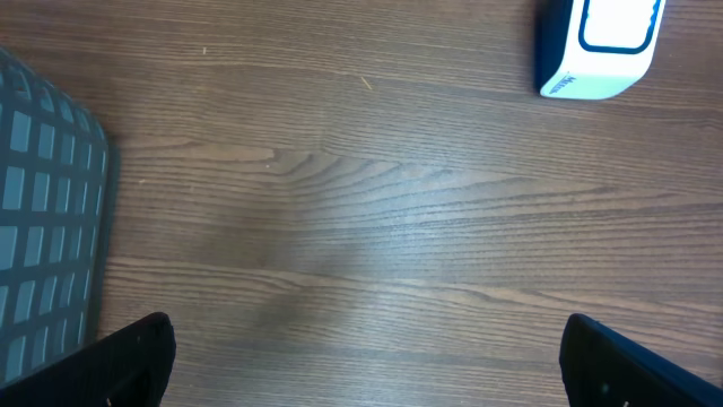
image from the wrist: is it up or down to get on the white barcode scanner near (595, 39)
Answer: up
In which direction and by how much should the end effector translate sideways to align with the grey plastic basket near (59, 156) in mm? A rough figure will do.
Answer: 229 to the left
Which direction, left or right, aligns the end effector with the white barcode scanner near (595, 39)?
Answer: right
